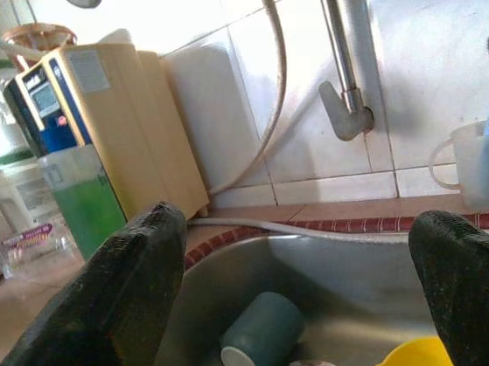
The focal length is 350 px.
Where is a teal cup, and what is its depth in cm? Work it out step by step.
Location: (260, 340)
Edges: (238, 317), (284, 357)
Span in pixels = √((284 - 238)² + (357 - 317)²) = 61 px
Real span ≈ 7.5 cm
Depth = focal length × real span / span in pixels = 350 × 7.5 / 61 = 43.0 cm
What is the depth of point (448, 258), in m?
0.08
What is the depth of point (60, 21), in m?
0.66
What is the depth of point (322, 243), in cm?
42.9
